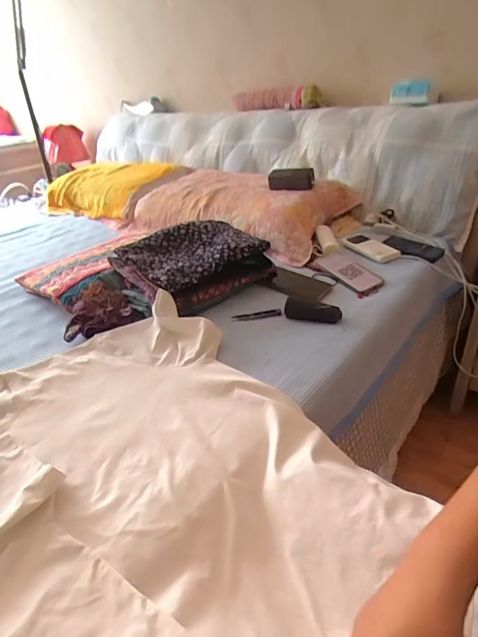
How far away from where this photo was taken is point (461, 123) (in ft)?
3.364

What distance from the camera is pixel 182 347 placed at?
0.708 metres

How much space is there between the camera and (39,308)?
87.9 centimetres

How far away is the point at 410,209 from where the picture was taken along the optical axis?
114.4cm

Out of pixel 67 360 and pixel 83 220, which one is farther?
pixel 83 220

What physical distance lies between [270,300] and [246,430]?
1.212ft

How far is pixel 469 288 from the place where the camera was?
3.170ft

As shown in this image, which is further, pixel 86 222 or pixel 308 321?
pixel 86 222

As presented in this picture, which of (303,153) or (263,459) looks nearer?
(263,459)

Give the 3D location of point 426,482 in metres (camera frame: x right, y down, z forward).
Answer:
(0.502, 0.440, 1.052)

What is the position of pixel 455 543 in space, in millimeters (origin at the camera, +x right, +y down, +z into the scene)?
(167, 173, 301)

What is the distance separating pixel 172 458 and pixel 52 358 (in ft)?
1.080

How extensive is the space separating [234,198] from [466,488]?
1.029m

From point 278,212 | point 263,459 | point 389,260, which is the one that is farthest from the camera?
point 278,212

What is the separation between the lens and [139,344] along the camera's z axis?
723 mm

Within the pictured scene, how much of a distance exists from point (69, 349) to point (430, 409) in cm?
101.2

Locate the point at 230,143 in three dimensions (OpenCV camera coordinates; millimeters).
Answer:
(-31, -660, 1478)

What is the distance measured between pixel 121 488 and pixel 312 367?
0.362 meters

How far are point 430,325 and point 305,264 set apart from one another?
13.54 inches

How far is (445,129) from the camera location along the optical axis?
3.410ft

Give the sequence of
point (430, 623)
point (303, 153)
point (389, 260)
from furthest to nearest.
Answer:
1. point (303, 153)
2. point (389, 260)
3. point (430, 623)

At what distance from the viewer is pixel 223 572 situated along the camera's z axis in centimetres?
41.2

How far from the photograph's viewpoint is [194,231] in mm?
907
